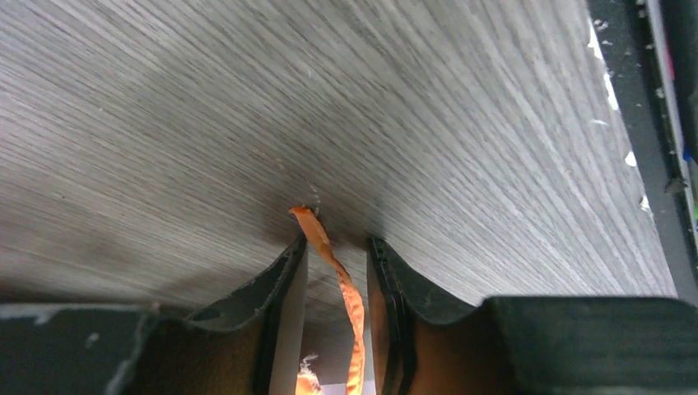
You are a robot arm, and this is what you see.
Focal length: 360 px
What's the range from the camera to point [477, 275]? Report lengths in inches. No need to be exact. It's roughly 7 inches from the lens.
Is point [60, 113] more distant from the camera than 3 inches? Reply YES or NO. YES
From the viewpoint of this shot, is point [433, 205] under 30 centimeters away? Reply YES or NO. YES
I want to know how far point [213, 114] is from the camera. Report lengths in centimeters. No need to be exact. Close to 9 centimeters.
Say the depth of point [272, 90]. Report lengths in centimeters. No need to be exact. Around 9 centimeters.
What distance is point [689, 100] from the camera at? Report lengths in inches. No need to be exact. That's 3 inches.
